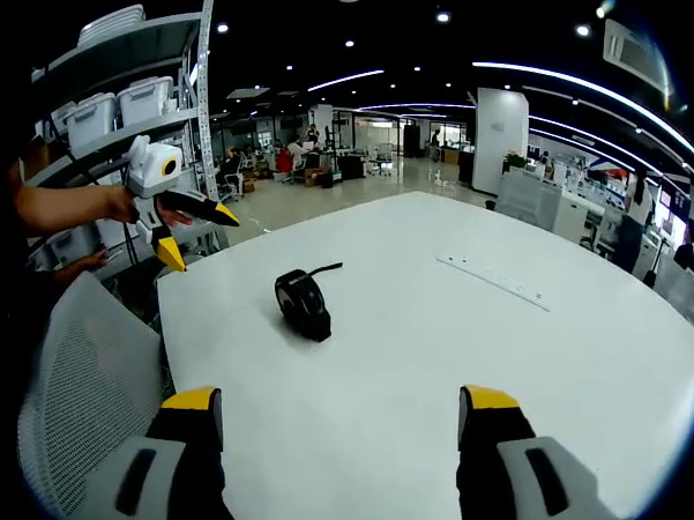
Question: Work out how far pixel (231, 232) is from the camera's viewpoint. Give it in mm.
Answer: 2807

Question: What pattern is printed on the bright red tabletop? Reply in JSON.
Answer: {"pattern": null, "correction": "The tabletop is not red; it is plain white."}

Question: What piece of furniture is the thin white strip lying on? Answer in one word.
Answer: Table

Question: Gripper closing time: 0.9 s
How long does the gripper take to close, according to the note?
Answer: The gripper takes 0.9 s to close.

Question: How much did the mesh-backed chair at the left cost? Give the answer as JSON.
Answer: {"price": null, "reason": "The photo does not show what the chair cost, so I can't tell."}

Question: Of the two, the tape measure at (301, 303) and pixel (539, 232), which one is farther back?
Answer: pixel (539, 232)

Question: How far back from the lens is pixel (442, 210) in mm?
Answer: 879

